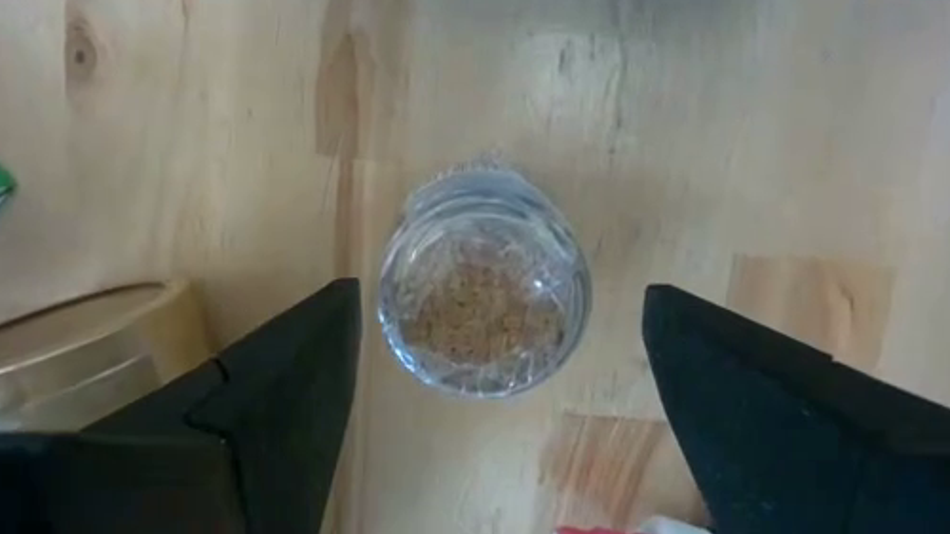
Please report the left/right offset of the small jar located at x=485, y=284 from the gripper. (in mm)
Left by 5 millimeters.
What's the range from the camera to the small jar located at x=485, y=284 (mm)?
Approx. 90 millimeters.
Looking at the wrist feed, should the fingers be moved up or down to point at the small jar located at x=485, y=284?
Up.
